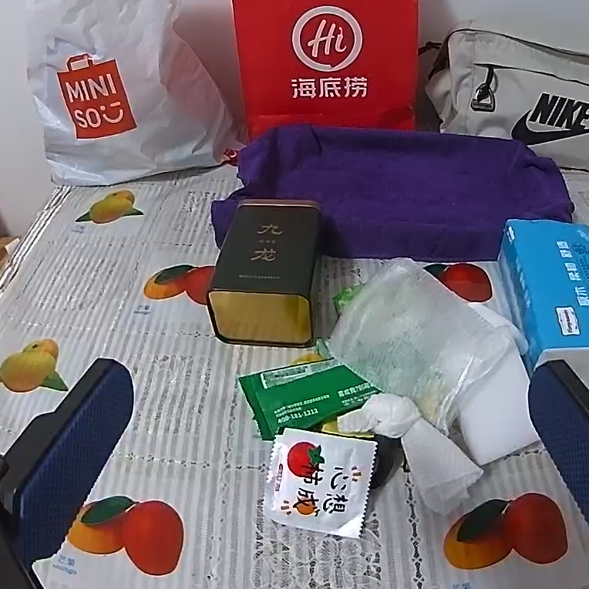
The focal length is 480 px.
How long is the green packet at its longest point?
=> Roughly 82 mm.
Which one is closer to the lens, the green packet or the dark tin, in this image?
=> It looks like the green packet is nearer.
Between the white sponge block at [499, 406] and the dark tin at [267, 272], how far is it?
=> My estimate is 191 mm.
